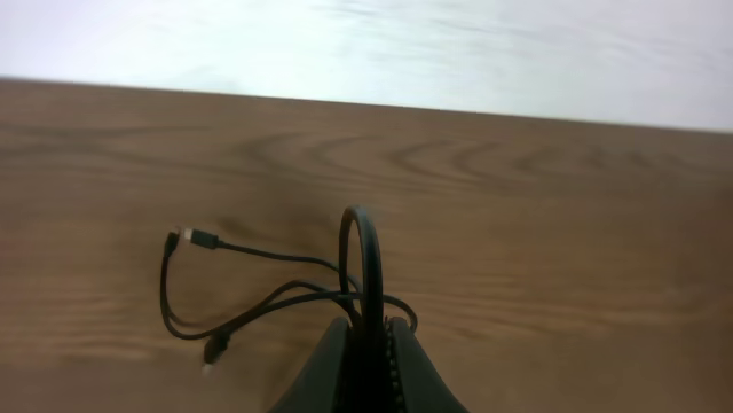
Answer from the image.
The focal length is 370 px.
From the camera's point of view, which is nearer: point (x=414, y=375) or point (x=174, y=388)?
Point (x=414, y=375).
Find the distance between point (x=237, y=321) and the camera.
36.9 cm.
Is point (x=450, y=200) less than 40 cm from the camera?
No.
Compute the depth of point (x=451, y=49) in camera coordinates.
50.2 cm.
